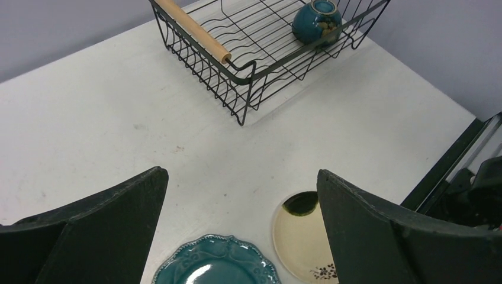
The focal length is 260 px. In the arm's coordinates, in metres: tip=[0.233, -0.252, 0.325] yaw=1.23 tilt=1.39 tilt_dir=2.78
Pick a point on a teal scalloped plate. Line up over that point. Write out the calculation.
Teal scalloped plate: at (216, 260)
Spot straight below the gripper: (228, 245)
Error right in the image ≈ -0.017 m
Error up in the image ≈ -0.021 m
Image right, in the arm's axes = (cos(yaw), sin(yaw)) = (cos(1.23), sin(1.23)) = (0.334, 0.942)
Image up, in the arm's axes = (-sin(yaw), cos(yaw)) = (-0.942, 0.334)
Move = error right × image right + error up × image up = -0.017 × (0.334, 0.942) + (-0.021) × (-0.942, 0.334) = (0.014, -0.023) m
Target = tip + move = (0.233, -0.252) + (0.014, -0.023) = (0.247, -0.275) m
Length of the move = √(0.014² + (-0.023)²) = 0.027 m
Lined up to begin with (within 0.02 m)? 0.027 ≥ 0.02, so no
